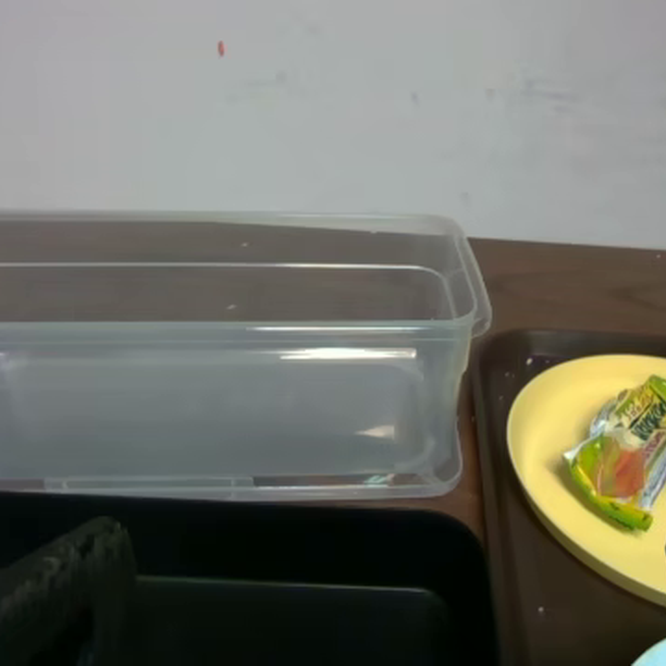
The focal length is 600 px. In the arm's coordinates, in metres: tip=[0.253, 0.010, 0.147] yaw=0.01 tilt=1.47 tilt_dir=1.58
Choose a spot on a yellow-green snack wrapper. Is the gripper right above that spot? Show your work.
Yellow-green snack wrapper: at (646, 424)
Where the gripper would land: below the image
Gap right in the image ≈ 0.155 m
Gap up in the image ≈ 0.209 m
Image right, in the arm's axes = (cos(yaw), sin(yaw)) = (cos(0.01), sin(0.01)) = (1.000, 0.010)
Image up, in the arm's axes = (-sin(yaw), cos(yaw)) = (-0.010, 1.000)
Move = gap right × image right + gap up × image up = 0.155 × (1.000, 0.010) + 0.209 × (-0.010, 1.000) = (0.153, 0.211) m
New position = tip + move = (0.253, 0.010) + (0.153, 0.211) = (0.406, 0.221) m
Length of the move = √(0.153² + 0.211²) = 0.261 m
Lined up (within 0.02 m)? 0.261 ≥ 0.02, so no
